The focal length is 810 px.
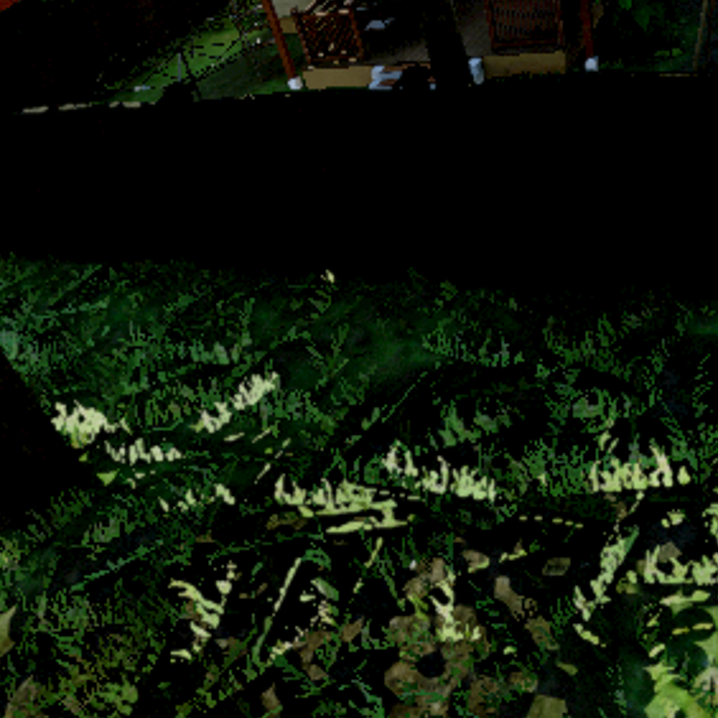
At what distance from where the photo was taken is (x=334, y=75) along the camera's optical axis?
15.0m

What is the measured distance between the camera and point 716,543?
6.00 m

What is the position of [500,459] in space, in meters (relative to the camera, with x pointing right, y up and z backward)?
(1.29, -0.91, -7.24)

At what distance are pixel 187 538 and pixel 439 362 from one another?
299 cm

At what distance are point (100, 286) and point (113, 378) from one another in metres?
2.16

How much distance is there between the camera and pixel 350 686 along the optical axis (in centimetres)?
578

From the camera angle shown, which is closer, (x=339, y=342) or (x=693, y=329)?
(x=693, y=329)

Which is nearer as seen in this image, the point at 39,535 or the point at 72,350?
the point at 39,535

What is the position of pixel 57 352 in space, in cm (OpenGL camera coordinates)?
(-388, 7, -1086)

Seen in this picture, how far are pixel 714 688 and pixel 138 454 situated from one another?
600 cm

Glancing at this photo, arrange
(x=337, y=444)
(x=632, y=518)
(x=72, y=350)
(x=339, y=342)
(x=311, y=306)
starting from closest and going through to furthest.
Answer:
1. (x=632, y=518)
2. (x=337, y=444)
3. (x=339, y=342)
4. (x=311, y=306)
5. (x=72, y=350)

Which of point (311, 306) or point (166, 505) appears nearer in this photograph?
point (166, 505)

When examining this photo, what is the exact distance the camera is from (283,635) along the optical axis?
6.51 metres

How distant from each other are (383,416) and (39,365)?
4953 mm

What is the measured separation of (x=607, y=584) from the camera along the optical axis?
6001mm

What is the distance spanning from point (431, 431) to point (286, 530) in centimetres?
164

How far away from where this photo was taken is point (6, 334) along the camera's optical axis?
11.3 meters

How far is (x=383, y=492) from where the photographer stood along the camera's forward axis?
7.31 m

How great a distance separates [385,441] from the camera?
7.85 m

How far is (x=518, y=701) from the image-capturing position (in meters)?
5.53

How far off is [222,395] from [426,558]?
11.7 feet

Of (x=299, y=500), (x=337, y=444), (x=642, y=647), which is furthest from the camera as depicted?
(x=337, y=444)

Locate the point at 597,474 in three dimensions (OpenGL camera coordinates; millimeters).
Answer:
(2045, -996, -6820)
